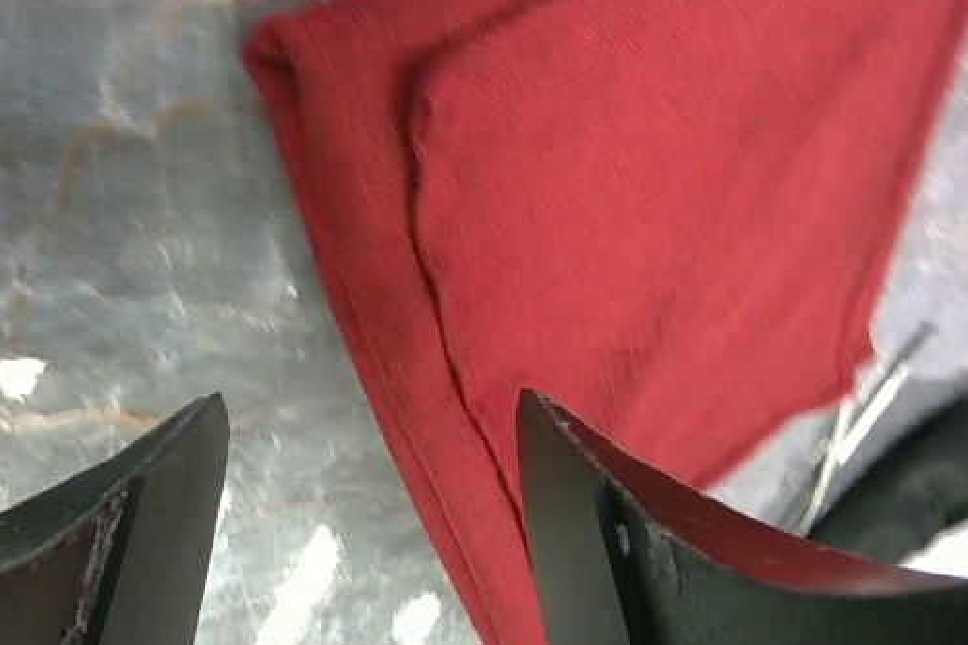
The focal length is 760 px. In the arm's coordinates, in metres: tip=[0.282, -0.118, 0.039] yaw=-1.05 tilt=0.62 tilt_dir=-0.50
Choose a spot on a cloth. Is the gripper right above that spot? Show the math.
Cloth: at (601, 151)
Where the gripper would land: (296, 336)
Gap right in the image ≈ 0.080 m
Gap up in the image ≈ 0.031 m
Image right, in the arm's axes = (cos(yaw), sin(yaw)) = (cos(-1.05), sin(-1.05)) = (0.498, -0.867)
Image up, in the arm's axes = (-sin(yaw), cos(yaw)) = (0.867, 0.498)
Move = gap right · image right + gap up · image up = 0.080 · (0.498, -0.867) + 0.031 · (0.867, 0.498) = (0.067, -0.054) m
New position = tip + move = (0.282, -0.118) + (0.067, -0.054) = (0.349, -0.172) m
Distance to move = √(0.067² + (-0.054)²) = 0.086 m
Lined up (within 0.02 m)? 0.086 ≥ 0.02, so no
